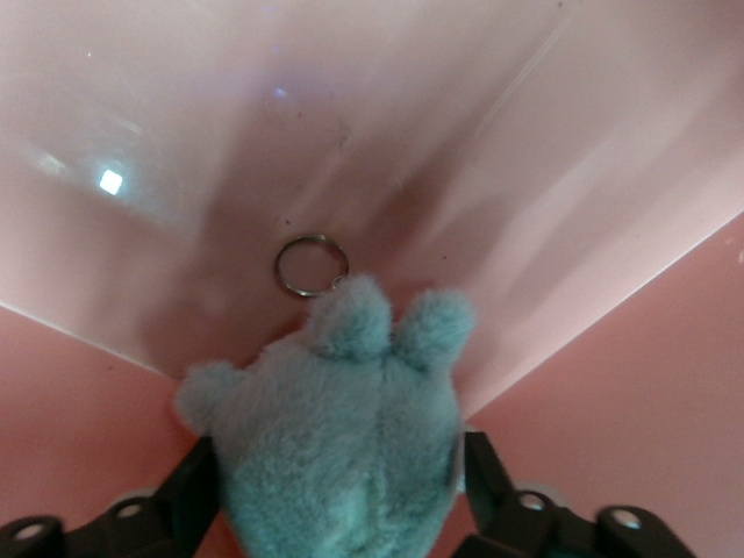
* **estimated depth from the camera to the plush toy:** 121 mm
